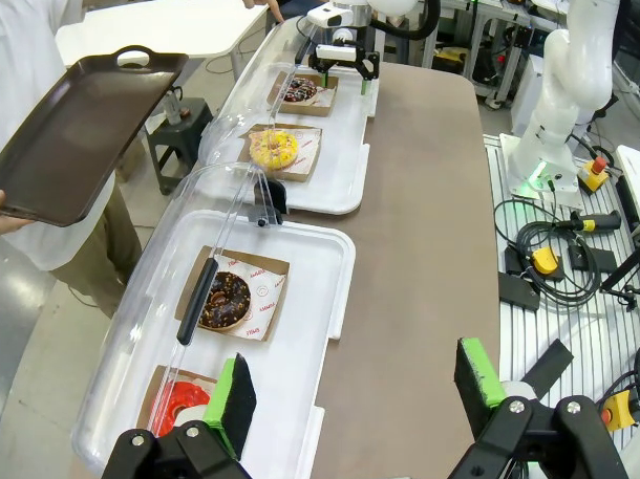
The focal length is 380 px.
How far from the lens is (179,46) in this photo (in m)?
1.080

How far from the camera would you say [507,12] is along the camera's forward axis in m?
1.681

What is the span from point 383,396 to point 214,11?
142.6 cm

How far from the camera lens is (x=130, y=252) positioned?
3.650ft

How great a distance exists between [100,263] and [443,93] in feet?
3.308

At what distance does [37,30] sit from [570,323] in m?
1.223

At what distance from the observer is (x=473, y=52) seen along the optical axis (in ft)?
6.835

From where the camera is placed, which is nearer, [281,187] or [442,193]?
[281,187]

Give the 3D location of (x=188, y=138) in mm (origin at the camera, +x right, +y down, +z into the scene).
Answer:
(-586, -449, 1586)

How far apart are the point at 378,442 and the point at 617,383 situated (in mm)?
539

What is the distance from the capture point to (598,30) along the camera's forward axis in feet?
1.666

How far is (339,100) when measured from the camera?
0.841 metres

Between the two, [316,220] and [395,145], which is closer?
[316,220]

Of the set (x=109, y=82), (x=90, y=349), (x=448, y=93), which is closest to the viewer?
(x=109, y=82)

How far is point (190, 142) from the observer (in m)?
1.609

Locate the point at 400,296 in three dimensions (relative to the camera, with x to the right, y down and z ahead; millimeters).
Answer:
(125, 88, 576)

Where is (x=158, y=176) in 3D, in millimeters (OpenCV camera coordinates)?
(-818, -321, 1798)

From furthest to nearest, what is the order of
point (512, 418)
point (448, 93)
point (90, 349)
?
point (90, 349) > point (448, 93) > point (512, 418)

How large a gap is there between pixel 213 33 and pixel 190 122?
0.526 metres

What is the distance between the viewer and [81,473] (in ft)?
1.302

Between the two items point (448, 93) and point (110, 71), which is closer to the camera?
point (110, 71)

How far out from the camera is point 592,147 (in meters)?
2.089

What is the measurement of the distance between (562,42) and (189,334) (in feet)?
2.874
